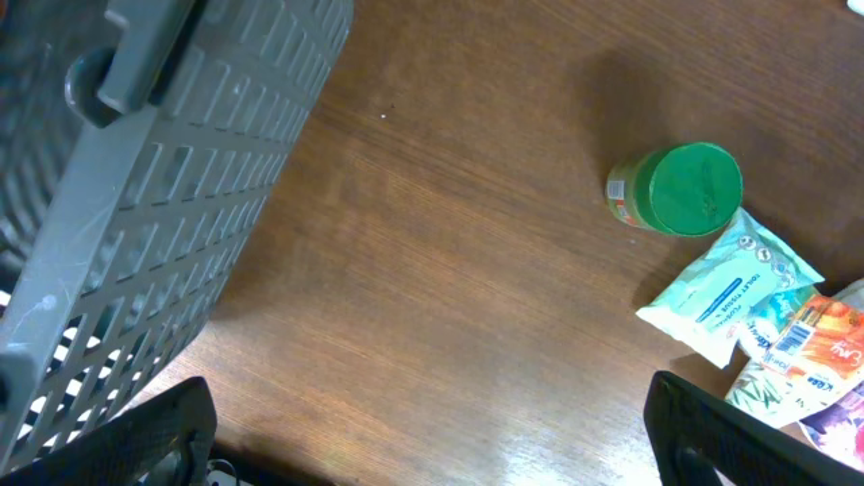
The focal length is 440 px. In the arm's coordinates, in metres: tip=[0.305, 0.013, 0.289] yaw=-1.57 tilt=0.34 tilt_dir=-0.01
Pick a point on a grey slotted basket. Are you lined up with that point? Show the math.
Grey slotted basket: at (172, 173)
Where the gripper would land: (432, 244)
Error right in the picture ~ -0.105 m
Error up in the picture ~ 0.052 m
Picture right, in the arm's axes = (cos(yaw), sin(yaw)) = (cos(-1.57), sin(-1.57)) = (0.001, -1.000)
Picture up, in the arm's axes = (-sin(yaw), cos(yaw)) = (1.000, 0.001)
Move = error right * picture right + error up * picture up = -0.105 * (0.001, -1.000) + 0.052 * (1.000, 0.001) = (0.052, 0.105) m
Target = tip + move = (0.305, 0.013) + (0.052, 0.105) = (0.357, 0.118) m
Distance to move = sqrt(0.052**2 + 0.105**2) = 0.117 m
Lined up (within 0.02 m)? 0.117 >= 0.02, so no
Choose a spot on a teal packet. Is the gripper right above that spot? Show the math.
Teal packet: at (751, 267)
Where the gripper would land: (432, 244)
Error right in the picture ~ 0.255 m
Error up in the picture ~ -0.011 m
Picture right, in the arm's axes = (cos(yaw), sin(yaw)) = (cos(-1.57), sin(-1.57)) = (0.001, -1.000)
Picture up, in the arm's axes = (-sin(yaw), cos(yaw)) = (1.000, 0.001)
Move = error right * picture right + error up * picture up = 0.255 * (0.001, -1.000) + (-0.011) * (1.000, 0.001) = (-0.011, -0.255) m
Target = tip + move = (0.305, 0.013) + (-0.011, -0.255) = (0.294, -0.242) m
Distance to move = sqrt((-0.011)**2 + (-0.255)**2) = 0.255 m
Lined up (within 0.02 m)? 0.255 >= 0.02, so no
